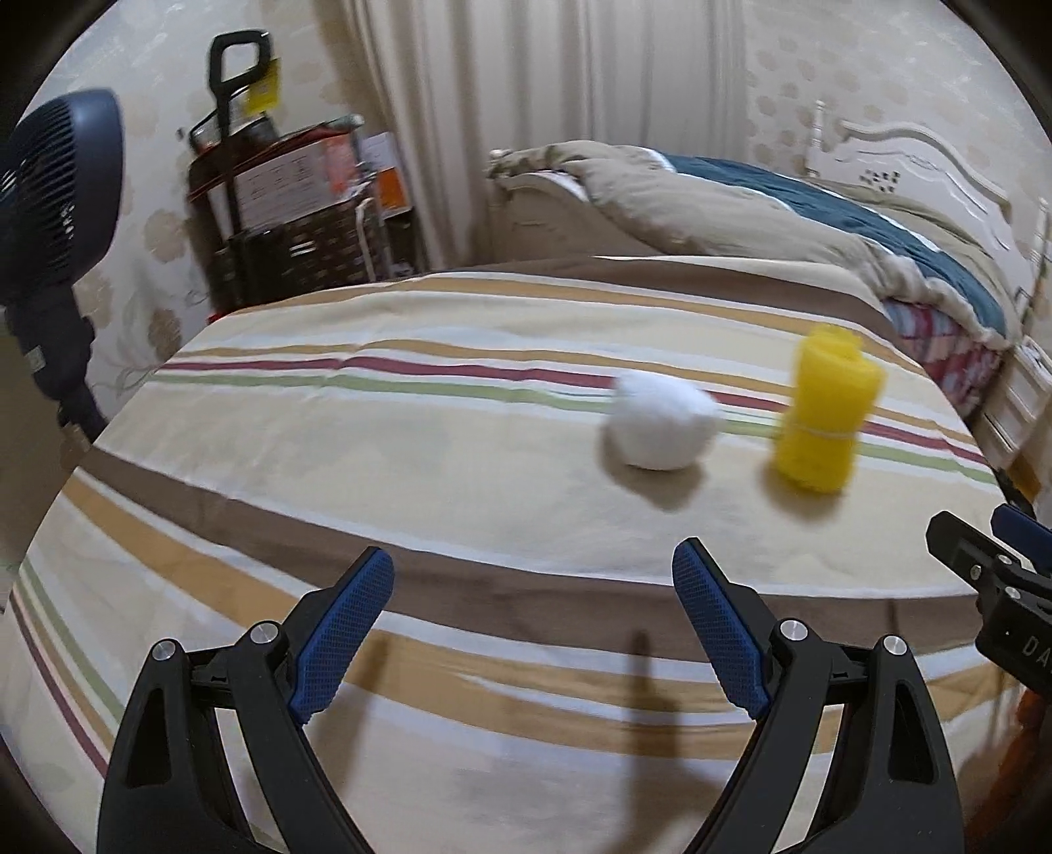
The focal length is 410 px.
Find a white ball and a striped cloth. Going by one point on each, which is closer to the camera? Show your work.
White ball: pixel (663, 422), depth ≈ 15.7 cm
Striped cloth: pixel (531, 695), depth ≈ 11.3 cm
Comparison: 11.3 < 15.7
Closer to the camera: striped cloth
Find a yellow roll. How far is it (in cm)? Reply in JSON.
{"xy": [838, 383], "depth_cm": 13.4}
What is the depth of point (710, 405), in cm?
15.6
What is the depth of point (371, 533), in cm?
16.0
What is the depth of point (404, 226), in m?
1.515
